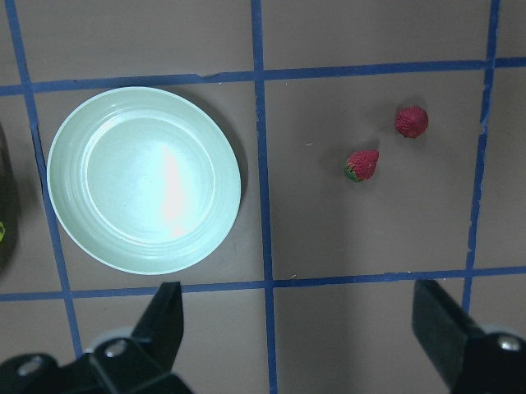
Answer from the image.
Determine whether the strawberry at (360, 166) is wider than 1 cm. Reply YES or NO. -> YES
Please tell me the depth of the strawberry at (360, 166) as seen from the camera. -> 39.8 cm
